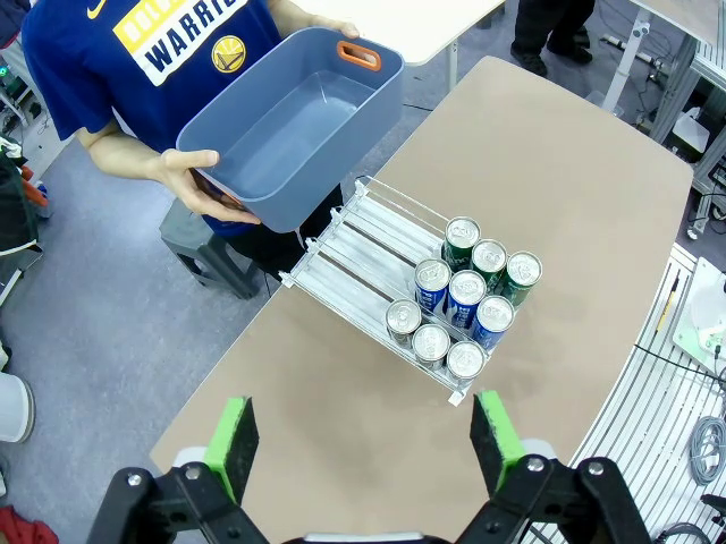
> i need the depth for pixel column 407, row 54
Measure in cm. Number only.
93.9
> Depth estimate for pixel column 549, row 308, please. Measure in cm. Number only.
66.2
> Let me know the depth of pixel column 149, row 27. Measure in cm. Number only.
43.3
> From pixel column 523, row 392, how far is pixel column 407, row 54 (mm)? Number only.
836
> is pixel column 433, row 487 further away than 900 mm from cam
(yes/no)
No.
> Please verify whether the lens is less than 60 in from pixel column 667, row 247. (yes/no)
Yes.
